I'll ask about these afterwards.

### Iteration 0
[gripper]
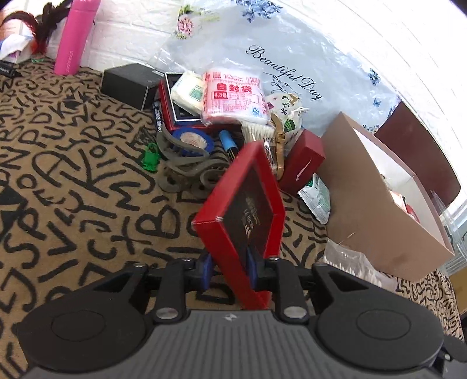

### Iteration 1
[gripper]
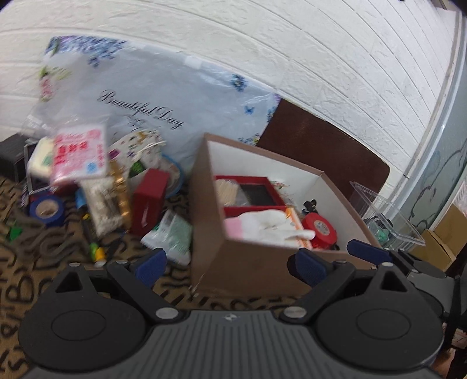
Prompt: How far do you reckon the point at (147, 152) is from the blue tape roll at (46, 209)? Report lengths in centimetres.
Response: 18.2

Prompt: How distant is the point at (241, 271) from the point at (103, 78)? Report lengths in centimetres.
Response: 38.0

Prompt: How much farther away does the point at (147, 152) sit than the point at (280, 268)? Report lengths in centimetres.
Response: 8.4

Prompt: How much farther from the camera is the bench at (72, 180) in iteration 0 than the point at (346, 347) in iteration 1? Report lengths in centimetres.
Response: 13.6

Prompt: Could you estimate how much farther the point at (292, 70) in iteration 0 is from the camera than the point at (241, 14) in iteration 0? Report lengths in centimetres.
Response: 6.6

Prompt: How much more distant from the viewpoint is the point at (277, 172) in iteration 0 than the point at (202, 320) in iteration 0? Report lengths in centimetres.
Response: 24.2

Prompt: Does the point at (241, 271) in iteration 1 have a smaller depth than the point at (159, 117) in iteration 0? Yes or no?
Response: yes

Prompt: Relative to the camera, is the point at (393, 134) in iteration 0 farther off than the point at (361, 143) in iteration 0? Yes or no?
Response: yes

